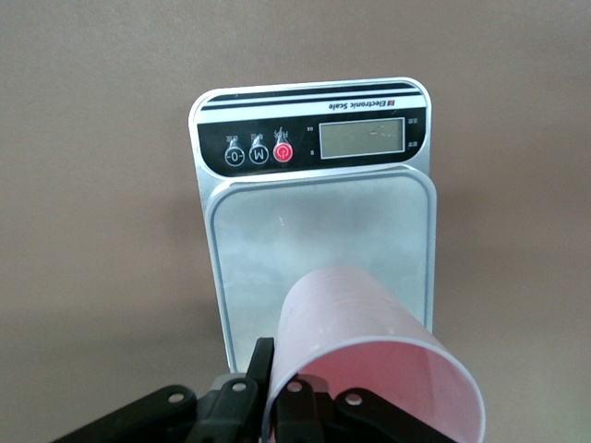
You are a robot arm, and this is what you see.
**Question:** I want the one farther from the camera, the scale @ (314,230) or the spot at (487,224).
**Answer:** the spot at (487,224)

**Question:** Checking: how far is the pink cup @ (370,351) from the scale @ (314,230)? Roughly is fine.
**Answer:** ~8cm

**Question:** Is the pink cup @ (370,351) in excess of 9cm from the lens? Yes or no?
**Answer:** yes

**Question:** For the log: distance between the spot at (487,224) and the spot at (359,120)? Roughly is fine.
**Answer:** ~14cm

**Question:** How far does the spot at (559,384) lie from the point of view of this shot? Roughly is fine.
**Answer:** ~34cm

